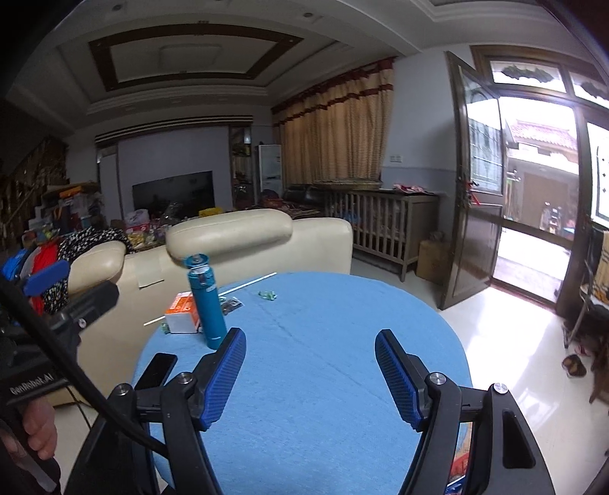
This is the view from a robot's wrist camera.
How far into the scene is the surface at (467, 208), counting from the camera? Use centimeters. 138.2 centimeters
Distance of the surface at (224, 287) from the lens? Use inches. 34.3 inches
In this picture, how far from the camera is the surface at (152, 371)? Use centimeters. 43.6 centimeters
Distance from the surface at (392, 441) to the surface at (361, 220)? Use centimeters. 238.7 centimeters
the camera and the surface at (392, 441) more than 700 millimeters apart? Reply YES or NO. NO
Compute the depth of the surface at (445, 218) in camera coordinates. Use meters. 2.253 meters
